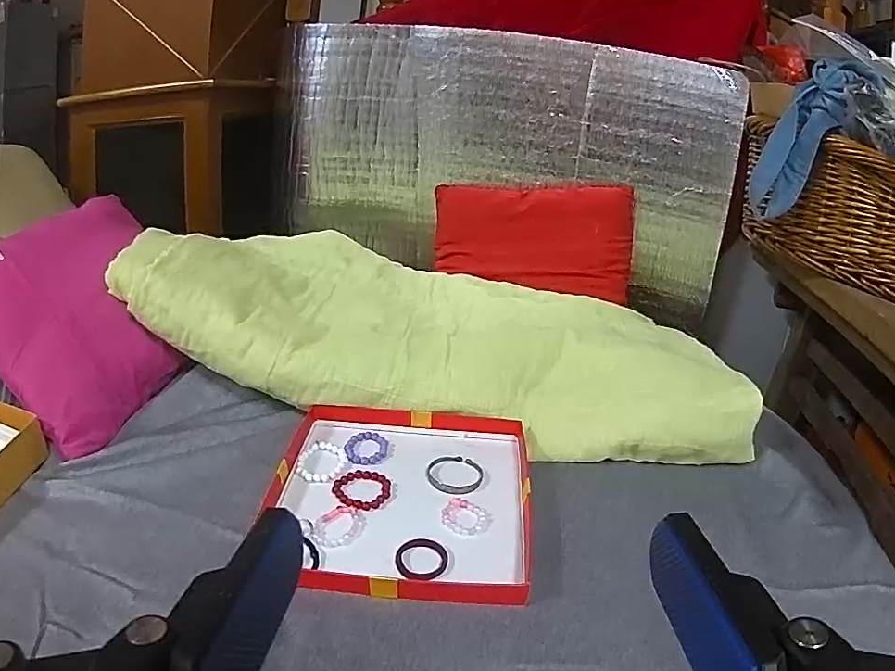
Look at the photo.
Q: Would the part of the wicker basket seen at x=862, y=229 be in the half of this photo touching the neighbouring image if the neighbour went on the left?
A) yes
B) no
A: B
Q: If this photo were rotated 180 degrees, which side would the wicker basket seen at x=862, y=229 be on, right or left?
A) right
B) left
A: B
